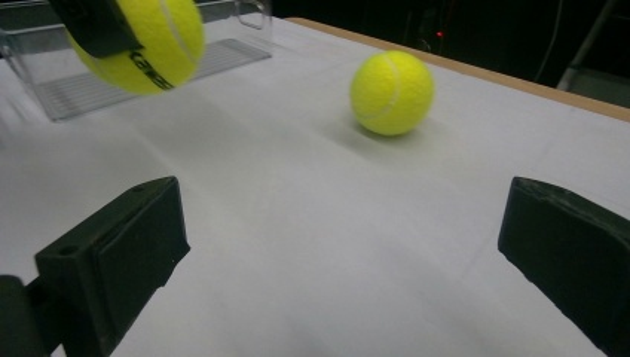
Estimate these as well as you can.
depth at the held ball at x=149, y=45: 15.8 cm
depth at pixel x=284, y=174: 22.9 cm
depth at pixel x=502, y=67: 145.1 cm
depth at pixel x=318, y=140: 26.5 cm
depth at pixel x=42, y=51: 26.4 cm
